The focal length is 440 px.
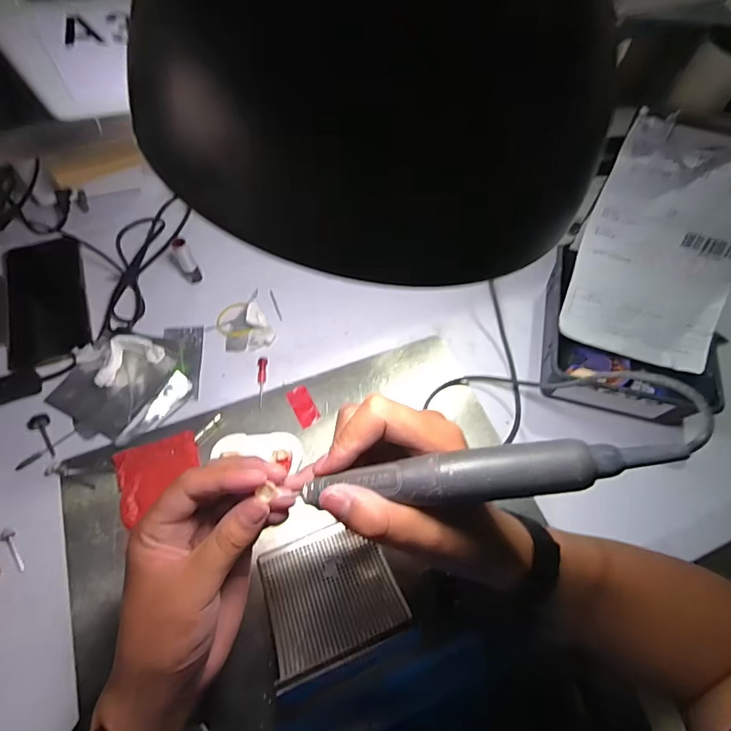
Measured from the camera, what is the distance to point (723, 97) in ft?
1.433

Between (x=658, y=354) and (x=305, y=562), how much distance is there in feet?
1.271

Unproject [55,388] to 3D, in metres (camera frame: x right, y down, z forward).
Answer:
(-0.314, 0.023, 0.444)

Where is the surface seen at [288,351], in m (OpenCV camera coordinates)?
(-0.082, -0.015, 0.470)

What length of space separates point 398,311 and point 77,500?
1.203 ft

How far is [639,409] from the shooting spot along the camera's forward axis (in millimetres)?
418

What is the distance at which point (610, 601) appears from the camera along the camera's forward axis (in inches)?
12.19

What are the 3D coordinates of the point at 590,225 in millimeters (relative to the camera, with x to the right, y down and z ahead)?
(220, -137, 428)

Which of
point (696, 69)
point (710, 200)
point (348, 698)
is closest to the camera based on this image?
point (348, 698)

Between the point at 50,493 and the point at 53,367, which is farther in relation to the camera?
the point at 53,367

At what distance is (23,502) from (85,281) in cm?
24.7

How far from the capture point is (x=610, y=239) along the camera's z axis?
428 millimetres

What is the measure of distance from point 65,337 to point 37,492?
26.8 centimetres

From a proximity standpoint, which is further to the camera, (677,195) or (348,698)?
(677,195)

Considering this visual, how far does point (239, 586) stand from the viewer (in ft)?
0.967

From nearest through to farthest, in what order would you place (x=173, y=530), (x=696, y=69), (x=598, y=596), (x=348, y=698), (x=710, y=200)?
(x=173, y=530) < (x=598, y=596) < (x=348, y=698) < (x=710, y=200) < (x=696, y=69)

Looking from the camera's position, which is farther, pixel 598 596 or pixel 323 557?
pixel 323 557

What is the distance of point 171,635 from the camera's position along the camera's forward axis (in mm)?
246

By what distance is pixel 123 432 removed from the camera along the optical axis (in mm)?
422

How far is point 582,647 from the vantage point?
315mm

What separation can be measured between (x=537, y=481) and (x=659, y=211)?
339 millimetres

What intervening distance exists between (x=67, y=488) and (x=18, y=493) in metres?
0.039

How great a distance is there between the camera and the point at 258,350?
1.542 ft
